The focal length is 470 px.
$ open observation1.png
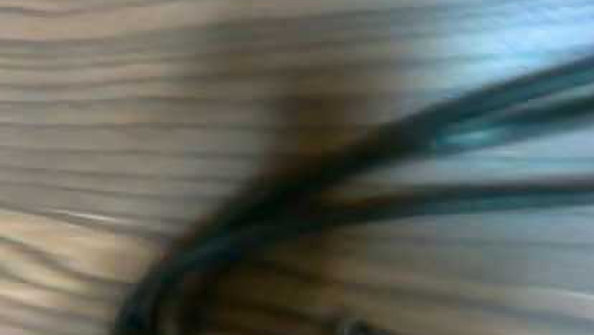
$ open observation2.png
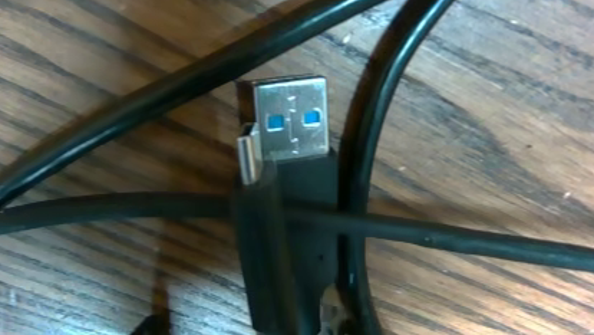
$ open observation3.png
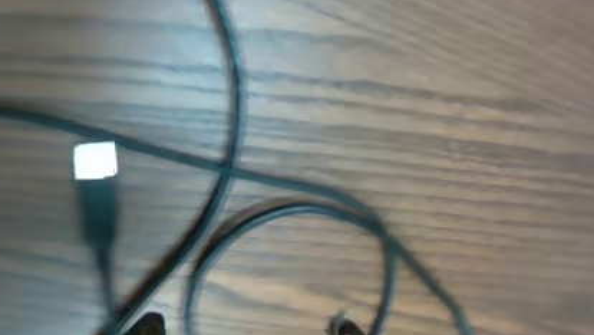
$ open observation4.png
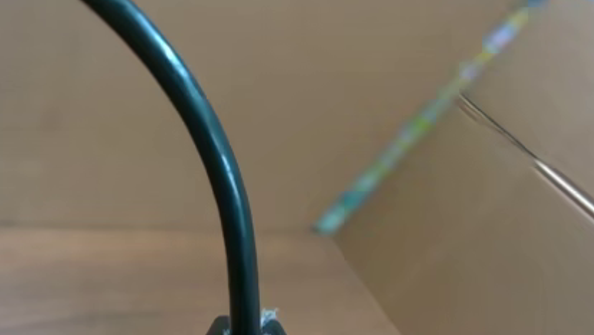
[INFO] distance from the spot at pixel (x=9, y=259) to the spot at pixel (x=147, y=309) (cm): 20
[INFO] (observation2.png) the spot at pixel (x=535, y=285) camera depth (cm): 10
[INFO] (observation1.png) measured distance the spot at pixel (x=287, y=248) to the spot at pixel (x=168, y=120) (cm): 4
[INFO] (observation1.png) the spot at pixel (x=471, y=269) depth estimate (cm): 9
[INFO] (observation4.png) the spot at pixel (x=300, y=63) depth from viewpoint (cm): 72
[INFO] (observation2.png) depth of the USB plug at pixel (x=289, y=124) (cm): 8
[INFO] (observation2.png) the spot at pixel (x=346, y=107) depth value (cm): 8
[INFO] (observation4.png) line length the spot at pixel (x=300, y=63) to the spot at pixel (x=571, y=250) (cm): 58
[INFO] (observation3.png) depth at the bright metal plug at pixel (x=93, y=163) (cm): 18
